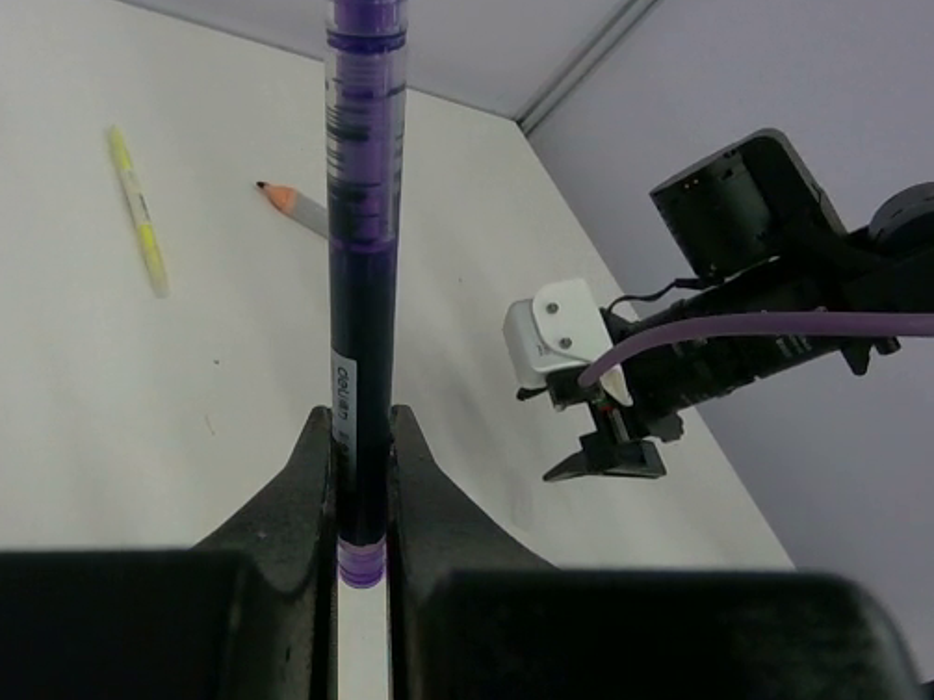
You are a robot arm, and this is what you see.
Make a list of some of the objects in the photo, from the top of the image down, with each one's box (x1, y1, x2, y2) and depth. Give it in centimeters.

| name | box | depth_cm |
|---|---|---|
| yellow highlighter | [108, 126, 169, 297] | 49.1 |
| gray pencil | [256, 182, 329, 240] | 57.3 |

